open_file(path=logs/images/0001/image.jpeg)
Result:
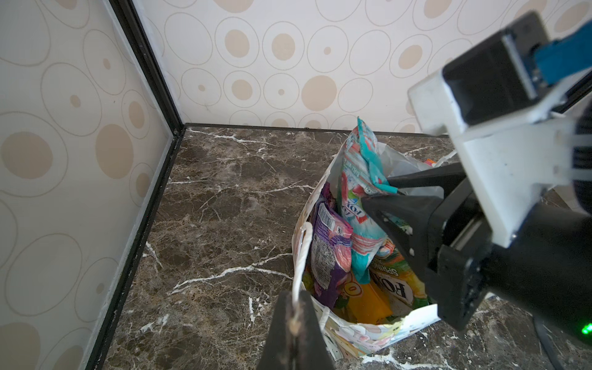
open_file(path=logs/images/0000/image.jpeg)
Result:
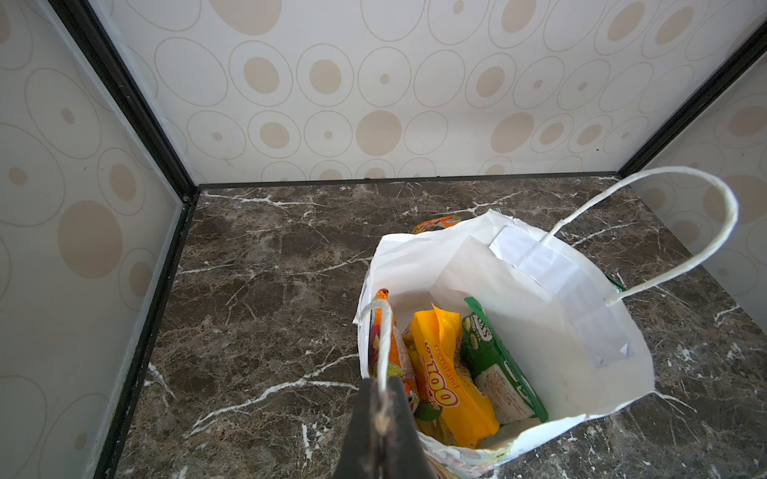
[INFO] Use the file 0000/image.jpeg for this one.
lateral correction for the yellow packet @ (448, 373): Right.
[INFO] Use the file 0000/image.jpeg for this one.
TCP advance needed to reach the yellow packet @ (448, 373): 13.1 cm.
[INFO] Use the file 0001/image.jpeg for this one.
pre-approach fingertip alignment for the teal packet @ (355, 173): 6.6 cm right / 0.2 cm up.
